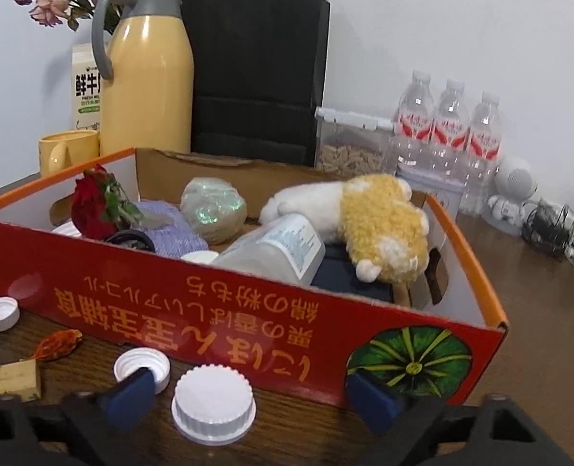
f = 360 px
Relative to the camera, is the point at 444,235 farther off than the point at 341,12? no
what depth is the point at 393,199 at 24.1 cm
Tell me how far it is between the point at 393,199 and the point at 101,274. 18.9 cm
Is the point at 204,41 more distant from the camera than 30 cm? yes
